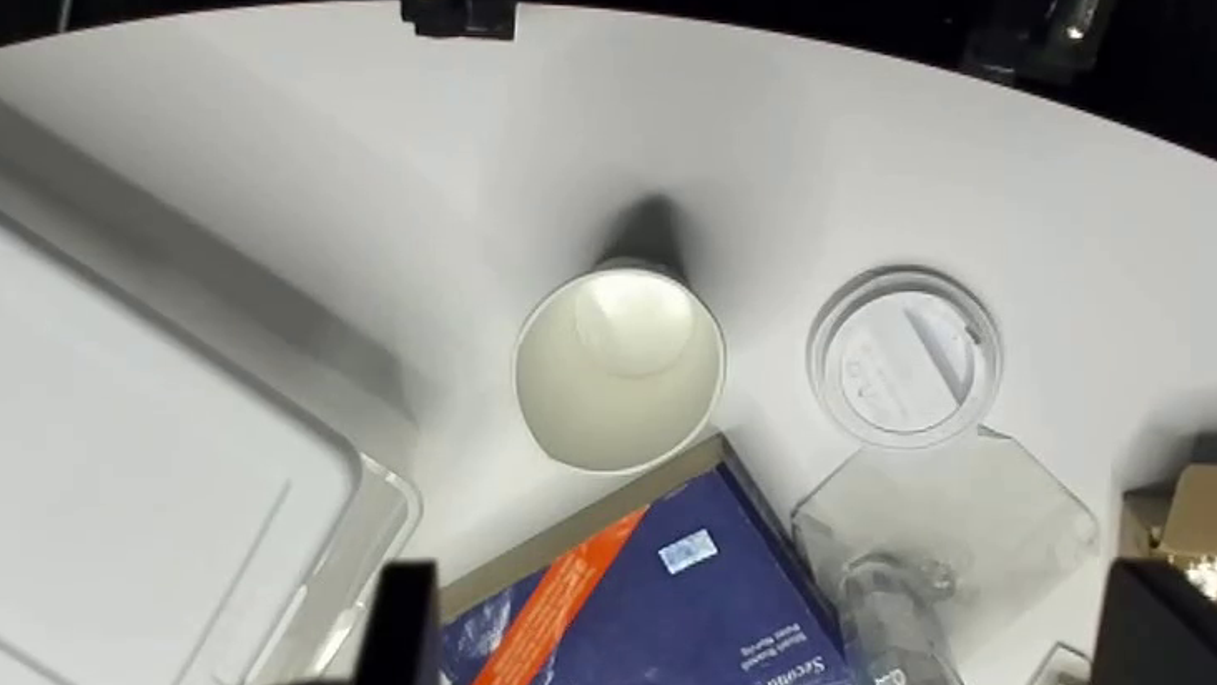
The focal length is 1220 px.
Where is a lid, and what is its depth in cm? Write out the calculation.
Location: (905, 333)
Edges: (810, 358), (1000, 358)
Size in the image = 1000 - 810 = 190 px
Actual size ≈ 8.9 cm
Depth = focal length · actual size / size in the image = 1220 · 8.9 / 190 = 57.1 cm
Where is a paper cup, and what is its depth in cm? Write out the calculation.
Location: (617, 366)
Edges: (570, 283), (669, 456)
Size in the image = √((669 - 570)² + (456 - 283)²) = 199 px
Actual size ≈ 8.4 cm
Depth = focal length · actual size / size in the image = 1220 · 8.4 / 199 = 51.5 cm
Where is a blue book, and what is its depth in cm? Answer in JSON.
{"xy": [647, 669], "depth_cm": 59.4}
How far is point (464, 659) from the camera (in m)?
0.61
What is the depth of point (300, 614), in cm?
53.7
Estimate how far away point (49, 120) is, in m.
0.60
